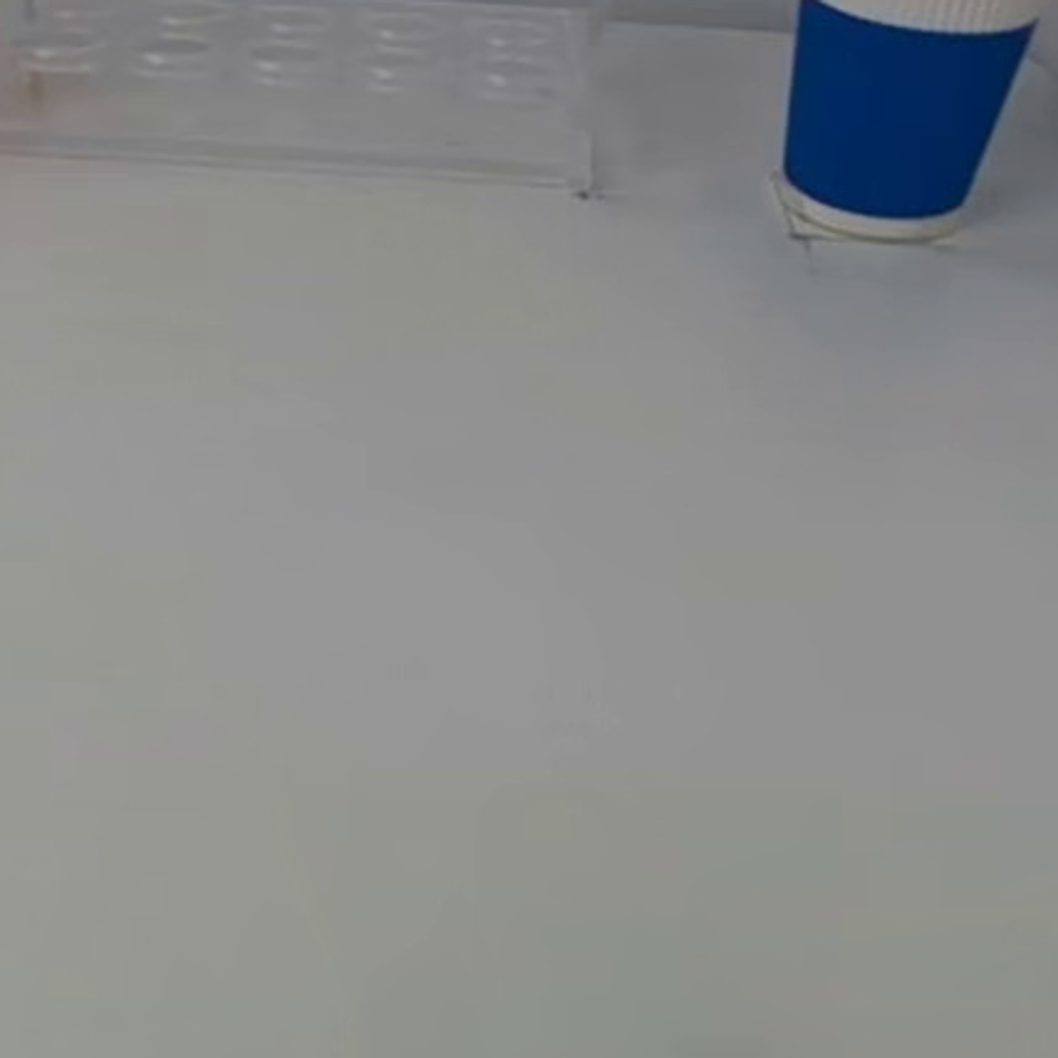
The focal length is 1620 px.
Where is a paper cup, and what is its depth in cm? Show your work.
Pixel: (922, 6)
Endpoints: (796, 50), (1015, 71)
Span in the image = sqrt((1015 - 796)^2 + (71 - 50)^2) = 220 px
True span ≈ 6.3 cm
Depth = focal length * true span / span in the image = 1620 * 6.3 / 220 = 46.4 cm
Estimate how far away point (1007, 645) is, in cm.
34.7
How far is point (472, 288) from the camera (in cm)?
46.2
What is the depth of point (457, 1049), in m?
0.26
